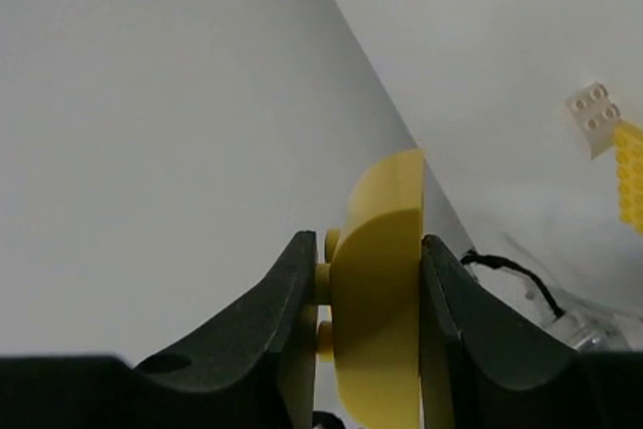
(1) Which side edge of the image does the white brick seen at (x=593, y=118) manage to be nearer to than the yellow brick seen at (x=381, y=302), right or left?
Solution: right
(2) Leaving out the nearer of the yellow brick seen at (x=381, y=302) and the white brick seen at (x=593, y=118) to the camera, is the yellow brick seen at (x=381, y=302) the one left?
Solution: no
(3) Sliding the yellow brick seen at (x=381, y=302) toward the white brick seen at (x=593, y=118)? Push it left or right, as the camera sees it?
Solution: right
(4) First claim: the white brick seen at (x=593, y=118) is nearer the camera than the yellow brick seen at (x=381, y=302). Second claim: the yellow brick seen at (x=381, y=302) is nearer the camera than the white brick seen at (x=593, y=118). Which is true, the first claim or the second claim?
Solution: the second claim
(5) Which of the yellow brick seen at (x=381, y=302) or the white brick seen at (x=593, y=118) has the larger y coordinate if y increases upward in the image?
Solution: the white brick
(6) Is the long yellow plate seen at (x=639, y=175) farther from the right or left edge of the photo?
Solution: left
